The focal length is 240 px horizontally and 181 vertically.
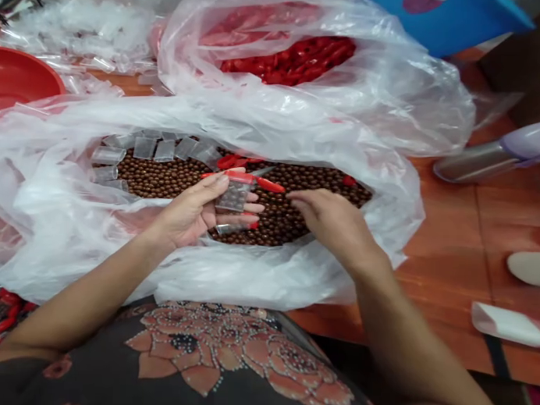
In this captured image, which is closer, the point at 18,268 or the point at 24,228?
the point at 18,268

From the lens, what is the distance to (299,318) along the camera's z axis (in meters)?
0.42

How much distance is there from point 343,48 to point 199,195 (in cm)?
52.6

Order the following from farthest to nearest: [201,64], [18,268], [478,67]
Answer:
[478,67] > [201,64] > [18,268]

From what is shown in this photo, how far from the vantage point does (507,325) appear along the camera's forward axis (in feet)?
1.58

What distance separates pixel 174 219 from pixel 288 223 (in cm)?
22.2

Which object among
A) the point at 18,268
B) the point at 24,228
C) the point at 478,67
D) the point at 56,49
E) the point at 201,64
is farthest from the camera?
the point at 478,67

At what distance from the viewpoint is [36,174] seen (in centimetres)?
27.0

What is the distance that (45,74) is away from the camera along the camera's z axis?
1.175 ft

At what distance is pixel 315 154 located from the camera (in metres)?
0.36

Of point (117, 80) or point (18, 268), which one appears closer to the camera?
point (18, 268)

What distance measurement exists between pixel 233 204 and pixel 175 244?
0.09 m

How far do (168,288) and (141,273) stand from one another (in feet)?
0.18

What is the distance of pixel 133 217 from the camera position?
36.3 centimetres

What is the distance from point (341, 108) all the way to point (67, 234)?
0.50m

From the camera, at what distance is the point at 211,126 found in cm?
36.3

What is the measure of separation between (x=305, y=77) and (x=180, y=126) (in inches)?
13.58

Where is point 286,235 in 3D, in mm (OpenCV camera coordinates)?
(20, 70, 429)

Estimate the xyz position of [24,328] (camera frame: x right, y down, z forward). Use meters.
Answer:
(-0.248, 0.176, 0.199)

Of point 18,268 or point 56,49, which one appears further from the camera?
point 56,49

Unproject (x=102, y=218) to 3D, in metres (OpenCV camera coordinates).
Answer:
(-0.263, 0.038, 0.334)

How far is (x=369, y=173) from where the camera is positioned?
38.5cm

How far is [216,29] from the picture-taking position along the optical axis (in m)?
0.45
